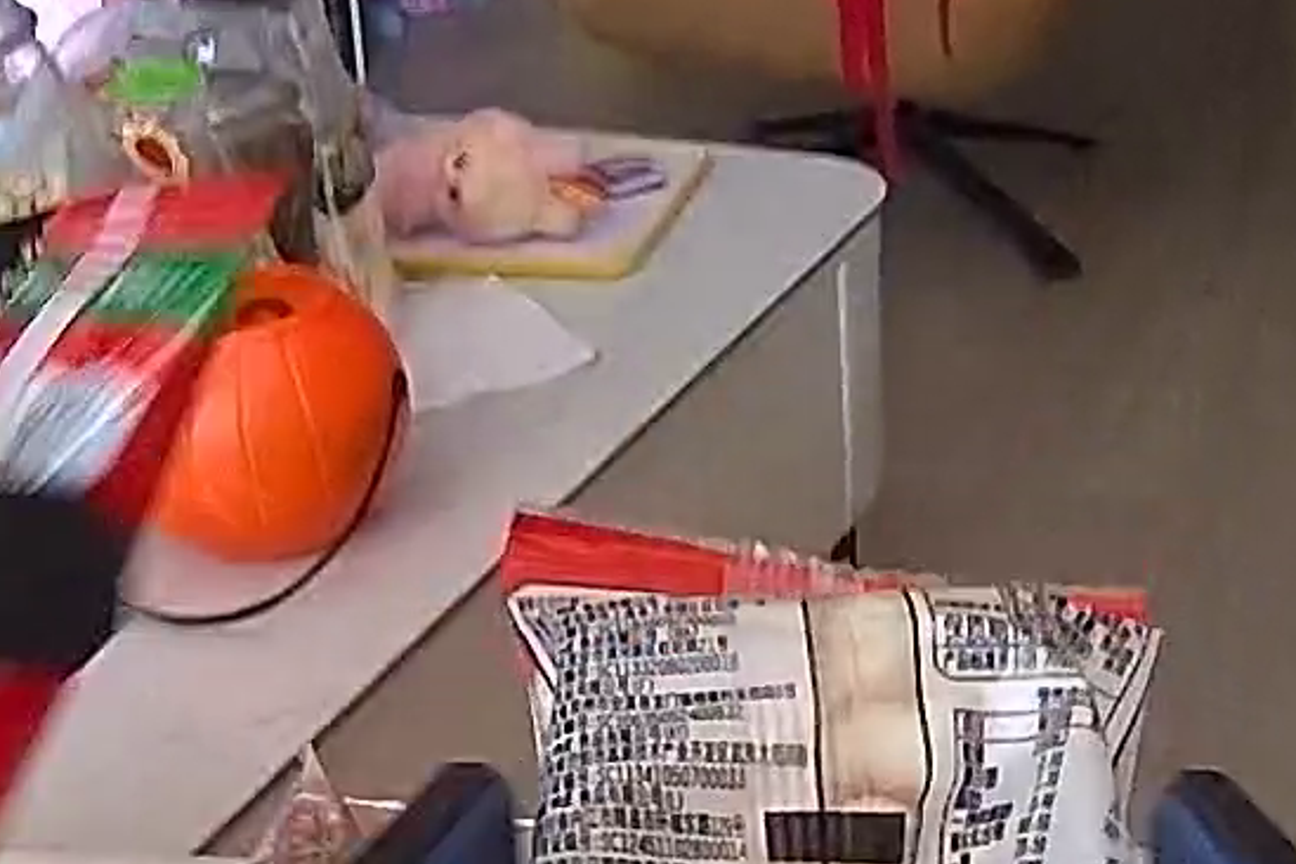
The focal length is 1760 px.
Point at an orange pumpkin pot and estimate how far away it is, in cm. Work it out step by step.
Position in the image: (284, 433)
Opposite edges: (236, 558), (344, 288)
Span in the image = √((344 - 236)² + (558 - 288)²) = 291 px
Actual span ≈ 14.0 cm
Distance = focal length · actual span / span in the image = 1760 · 14.0 / 291 = 84.7 cm
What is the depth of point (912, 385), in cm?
190.7
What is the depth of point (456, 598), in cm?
82.2
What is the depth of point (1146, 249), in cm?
226.0
